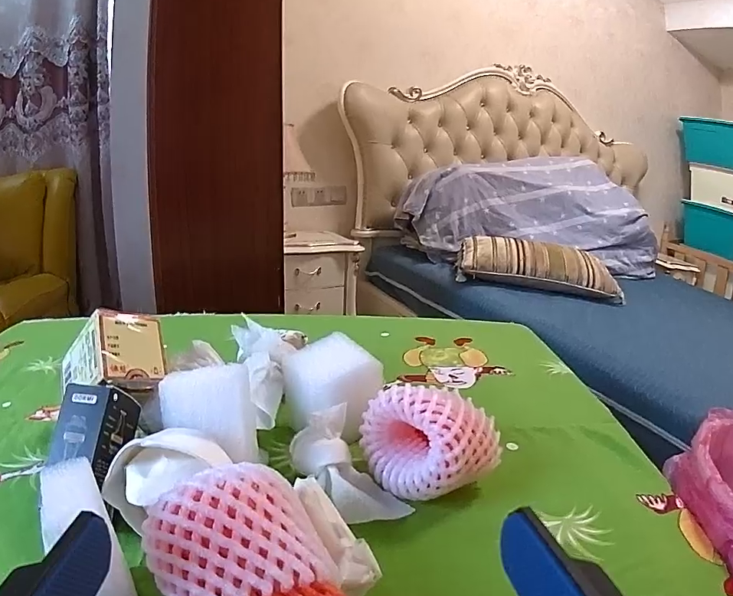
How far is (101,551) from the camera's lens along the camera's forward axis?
87mm

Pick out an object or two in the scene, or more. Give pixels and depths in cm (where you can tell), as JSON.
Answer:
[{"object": "pink-and-orange fruit net", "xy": [243, 561]}, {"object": "blue bed", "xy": [653, 346], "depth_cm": 103.7}]

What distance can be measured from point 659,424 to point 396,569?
2.539 ft

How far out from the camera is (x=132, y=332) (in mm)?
296

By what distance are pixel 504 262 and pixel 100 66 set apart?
1712 millimetres

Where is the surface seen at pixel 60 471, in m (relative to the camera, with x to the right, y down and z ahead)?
(-0.140, 0.075, 0.173)

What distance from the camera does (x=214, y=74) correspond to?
2.791 ft

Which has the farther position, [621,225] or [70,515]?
[621,225]

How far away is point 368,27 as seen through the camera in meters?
2.09

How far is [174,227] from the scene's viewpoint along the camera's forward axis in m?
0.90

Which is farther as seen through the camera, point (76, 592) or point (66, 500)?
point (66, 500)

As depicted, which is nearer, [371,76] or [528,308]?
[528,308]

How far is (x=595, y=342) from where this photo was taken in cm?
102.4

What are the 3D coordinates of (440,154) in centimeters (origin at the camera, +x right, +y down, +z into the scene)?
(36.6, -70.6, 222.3)

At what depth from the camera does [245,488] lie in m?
0.19

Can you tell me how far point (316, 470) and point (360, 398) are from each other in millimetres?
73

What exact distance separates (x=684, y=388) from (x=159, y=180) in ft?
3.75

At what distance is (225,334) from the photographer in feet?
1.93
